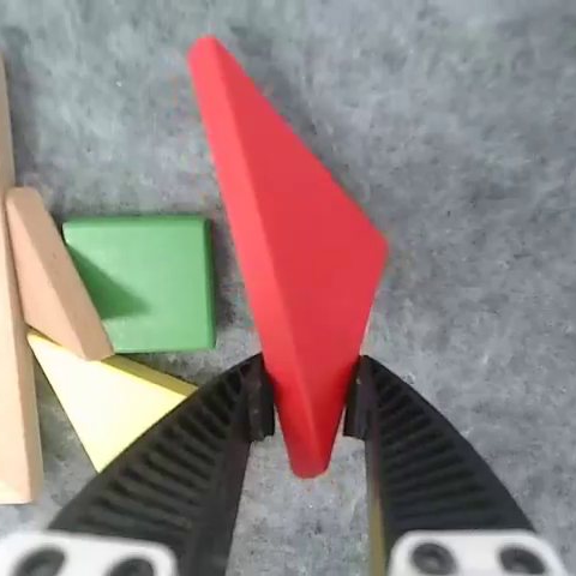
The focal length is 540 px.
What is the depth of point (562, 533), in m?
0.182
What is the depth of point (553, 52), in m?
0.141
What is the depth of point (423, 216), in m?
0.150
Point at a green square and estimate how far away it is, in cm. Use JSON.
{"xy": [145, 282], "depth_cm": 14.2}
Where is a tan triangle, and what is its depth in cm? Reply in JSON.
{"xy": [49, 276], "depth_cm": 13.4}
